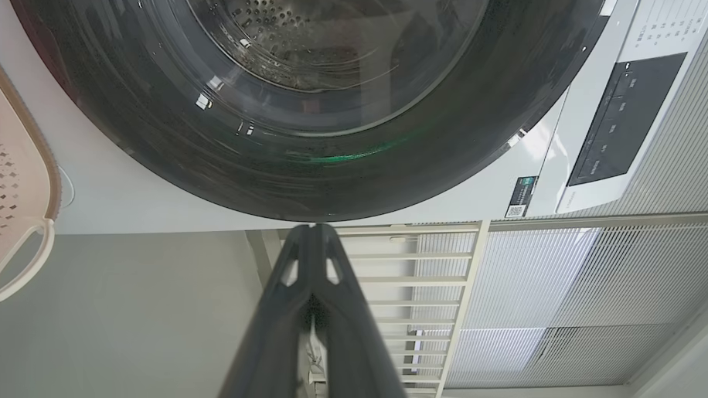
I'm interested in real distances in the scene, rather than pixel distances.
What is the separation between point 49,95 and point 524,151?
505mm

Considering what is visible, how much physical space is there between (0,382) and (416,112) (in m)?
0.688

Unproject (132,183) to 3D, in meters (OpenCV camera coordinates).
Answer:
(-0.266, -0.019, 0.426)

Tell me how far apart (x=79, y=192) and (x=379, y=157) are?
14.73 inches

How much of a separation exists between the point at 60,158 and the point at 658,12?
610 millimetres

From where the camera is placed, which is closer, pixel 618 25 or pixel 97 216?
pixel 618 25

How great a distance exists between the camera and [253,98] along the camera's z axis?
0.404m

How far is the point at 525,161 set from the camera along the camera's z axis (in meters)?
0.409

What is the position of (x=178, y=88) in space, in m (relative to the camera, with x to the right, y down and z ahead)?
(-0.179, -0.113, 0.367)

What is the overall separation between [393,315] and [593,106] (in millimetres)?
1891

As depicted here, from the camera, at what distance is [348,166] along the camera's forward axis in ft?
1.389

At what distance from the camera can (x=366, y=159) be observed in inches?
16.62

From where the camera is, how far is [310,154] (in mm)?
426

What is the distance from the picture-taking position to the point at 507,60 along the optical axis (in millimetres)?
352

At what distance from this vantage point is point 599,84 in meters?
0.358

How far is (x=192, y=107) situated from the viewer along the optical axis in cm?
38.0

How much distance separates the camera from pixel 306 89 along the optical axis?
0.408 metres

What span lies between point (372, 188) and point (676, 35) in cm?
29.3

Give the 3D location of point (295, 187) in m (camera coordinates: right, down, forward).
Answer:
(-0.066, -0.013, 0.422)
